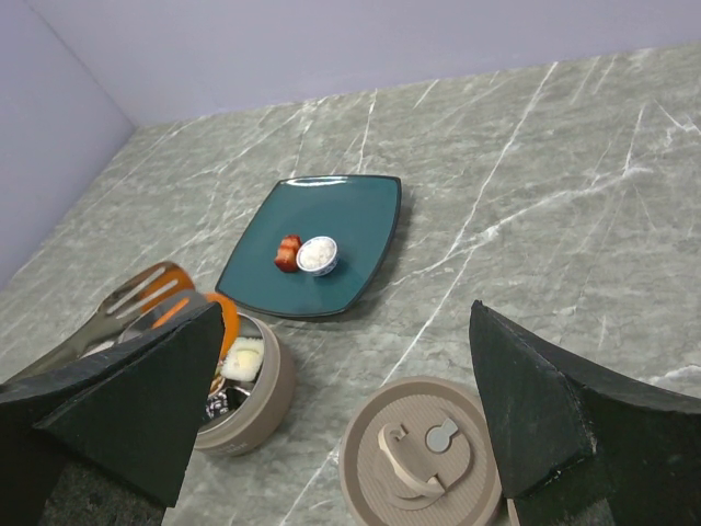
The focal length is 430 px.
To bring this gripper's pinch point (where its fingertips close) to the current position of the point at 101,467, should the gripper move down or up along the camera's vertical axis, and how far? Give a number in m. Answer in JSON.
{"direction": "down", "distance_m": 0.021}

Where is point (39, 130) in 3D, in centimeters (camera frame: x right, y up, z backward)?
(-55.7, 22.6, -74.4)

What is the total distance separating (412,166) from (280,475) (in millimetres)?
346

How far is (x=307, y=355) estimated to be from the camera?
0.395 metres

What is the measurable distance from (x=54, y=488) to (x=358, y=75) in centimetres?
64.4

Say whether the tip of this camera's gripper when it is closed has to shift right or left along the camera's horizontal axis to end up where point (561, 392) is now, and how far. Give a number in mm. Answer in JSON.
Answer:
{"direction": "right", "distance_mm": 43}

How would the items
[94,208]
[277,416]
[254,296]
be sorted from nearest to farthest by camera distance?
[277,416] → [254,296] → [94,208]

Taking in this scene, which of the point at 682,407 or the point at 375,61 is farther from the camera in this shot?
the point at 375,61

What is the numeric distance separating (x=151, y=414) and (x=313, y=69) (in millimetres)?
640

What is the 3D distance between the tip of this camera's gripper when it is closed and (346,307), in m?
0.235

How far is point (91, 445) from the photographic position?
79mm

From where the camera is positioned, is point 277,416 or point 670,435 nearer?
point 670,435

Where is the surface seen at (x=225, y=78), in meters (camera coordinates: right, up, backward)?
(-0.223, 0.304, -0.713)

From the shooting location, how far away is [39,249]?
2.337 ft

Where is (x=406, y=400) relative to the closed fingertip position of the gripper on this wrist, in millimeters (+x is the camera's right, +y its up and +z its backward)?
(41, -87, -175)

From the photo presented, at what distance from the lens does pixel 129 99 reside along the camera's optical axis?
0.838m

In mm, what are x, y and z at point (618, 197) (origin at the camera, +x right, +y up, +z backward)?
(230, 56, -378)

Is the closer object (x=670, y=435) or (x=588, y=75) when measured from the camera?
(x=670, y=435)

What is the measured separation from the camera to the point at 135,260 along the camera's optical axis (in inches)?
23.24

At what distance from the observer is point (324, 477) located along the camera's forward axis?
1.063 ft

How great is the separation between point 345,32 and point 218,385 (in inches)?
19.12

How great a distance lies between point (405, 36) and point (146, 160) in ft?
1.643

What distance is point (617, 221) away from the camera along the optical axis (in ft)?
1.198

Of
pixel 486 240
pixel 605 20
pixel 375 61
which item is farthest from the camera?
pixel 375 61

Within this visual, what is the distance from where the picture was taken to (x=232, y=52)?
674mm

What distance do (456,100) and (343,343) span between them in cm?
34.9

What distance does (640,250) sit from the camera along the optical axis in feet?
1.123
